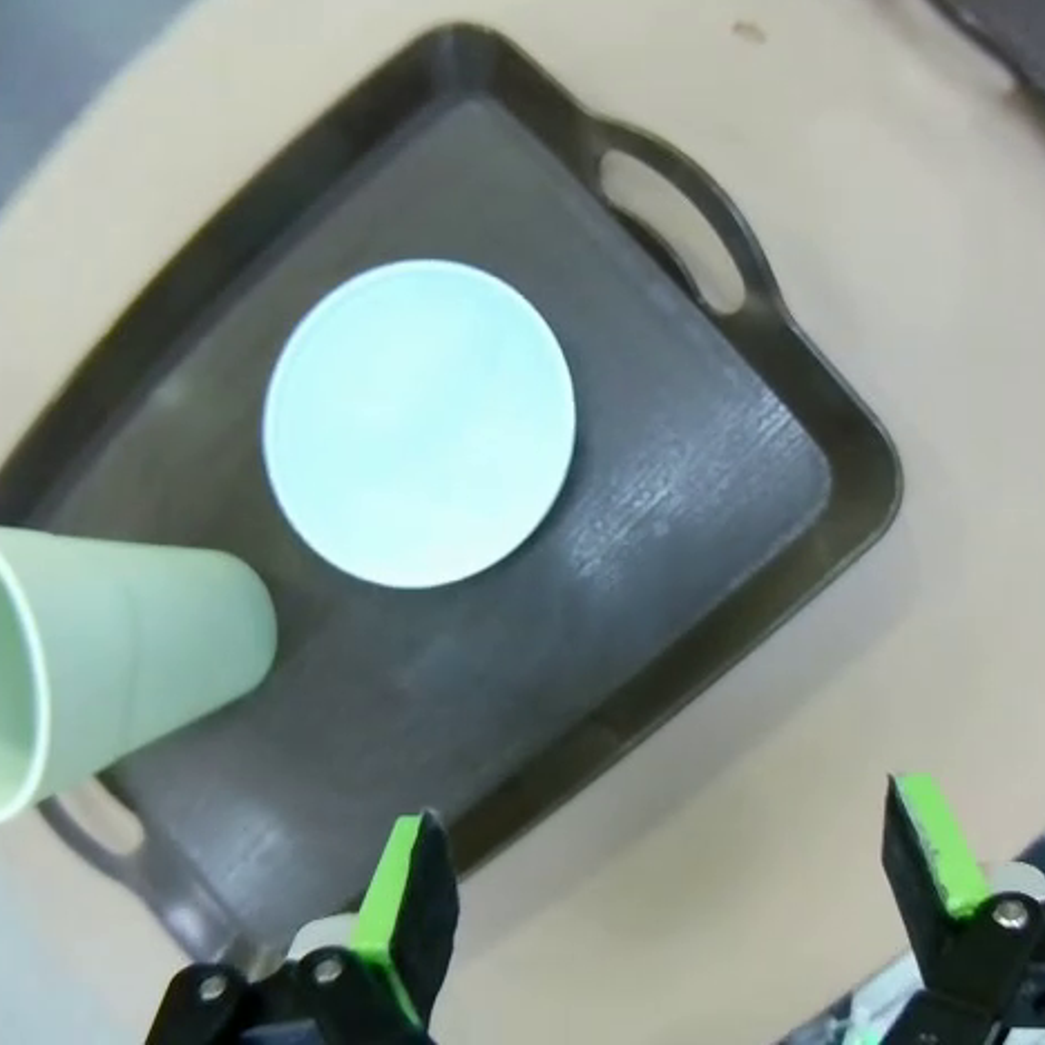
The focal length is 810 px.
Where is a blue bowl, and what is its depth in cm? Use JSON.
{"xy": [418, 454], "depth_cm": 27.6}
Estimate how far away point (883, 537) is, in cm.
31.9
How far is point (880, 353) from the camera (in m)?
0.319
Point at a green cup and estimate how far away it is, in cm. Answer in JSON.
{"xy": [97, 653], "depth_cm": 19.4}
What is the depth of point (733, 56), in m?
0.323
